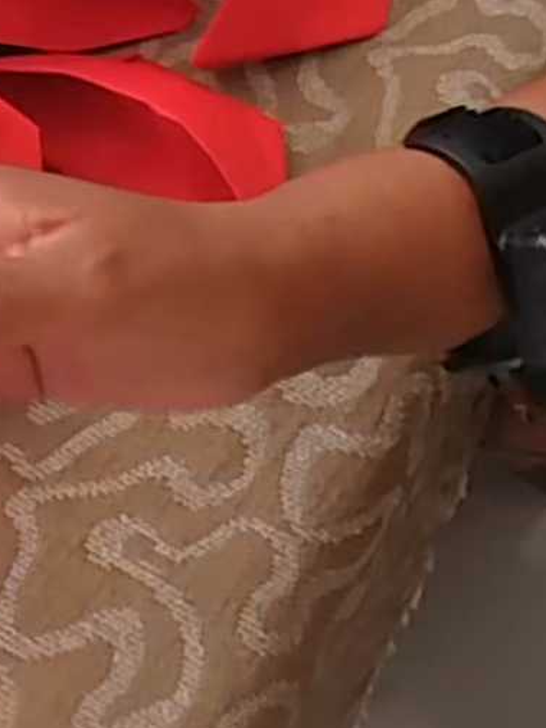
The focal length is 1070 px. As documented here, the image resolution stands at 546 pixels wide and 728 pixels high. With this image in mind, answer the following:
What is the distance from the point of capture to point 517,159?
297 millimetres

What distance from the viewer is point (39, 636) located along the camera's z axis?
14.33 inches

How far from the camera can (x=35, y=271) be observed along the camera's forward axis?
235mm

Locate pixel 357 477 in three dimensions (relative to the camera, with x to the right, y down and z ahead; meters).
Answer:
(0.031, 0.041, 0.404)

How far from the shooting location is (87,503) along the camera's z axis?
0.381 metres

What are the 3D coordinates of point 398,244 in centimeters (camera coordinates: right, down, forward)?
(3.3, -3.2, 28.5)

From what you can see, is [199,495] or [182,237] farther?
[199,495]

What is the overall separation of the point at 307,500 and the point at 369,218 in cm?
14.1

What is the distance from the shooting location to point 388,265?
0.284m

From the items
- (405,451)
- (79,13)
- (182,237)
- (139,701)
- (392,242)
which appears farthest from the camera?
(79,13)

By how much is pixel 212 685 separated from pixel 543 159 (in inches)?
7.92

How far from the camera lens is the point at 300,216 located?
276mm

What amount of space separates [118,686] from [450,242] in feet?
0.608

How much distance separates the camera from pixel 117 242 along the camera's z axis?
0.243m

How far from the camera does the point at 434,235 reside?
0.288m

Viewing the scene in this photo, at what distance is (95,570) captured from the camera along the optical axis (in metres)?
0.374

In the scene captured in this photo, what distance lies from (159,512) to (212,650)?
4.9cm

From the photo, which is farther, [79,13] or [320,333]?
[79,13]

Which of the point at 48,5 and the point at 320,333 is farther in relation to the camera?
the point at 48,5

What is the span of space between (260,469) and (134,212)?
16.2cm

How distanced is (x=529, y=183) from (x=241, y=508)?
0.158 meters

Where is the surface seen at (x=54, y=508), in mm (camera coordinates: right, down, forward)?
(-78, 51, 380)

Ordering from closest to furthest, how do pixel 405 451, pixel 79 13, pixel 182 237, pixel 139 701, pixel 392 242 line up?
pixel 182 237 → pixel 392 242 → pixel 139 701 → pixel 405 451 → pixel 79 13
